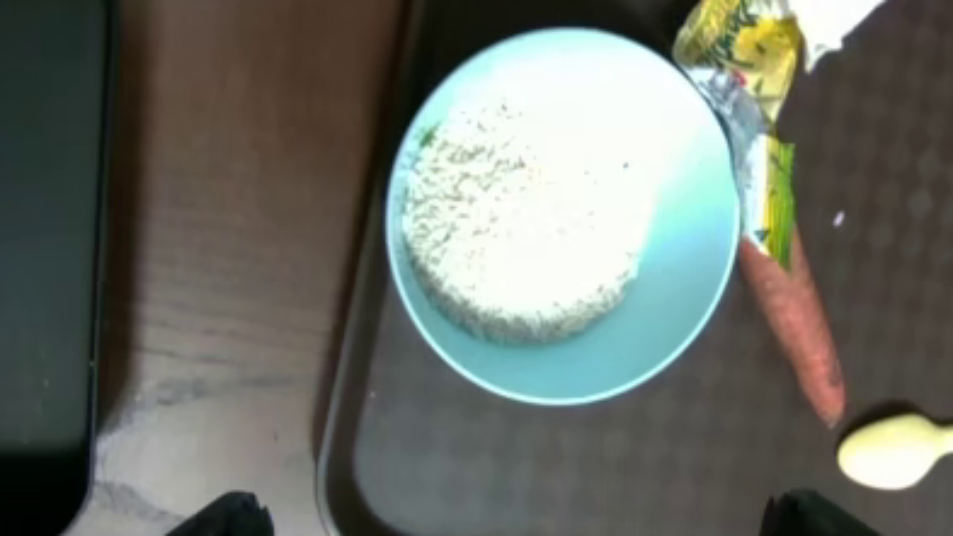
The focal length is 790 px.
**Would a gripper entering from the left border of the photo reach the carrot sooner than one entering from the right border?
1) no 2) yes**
1) no

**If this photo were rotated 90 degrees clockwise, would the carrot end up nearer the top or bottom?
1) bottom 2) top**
1) bottom

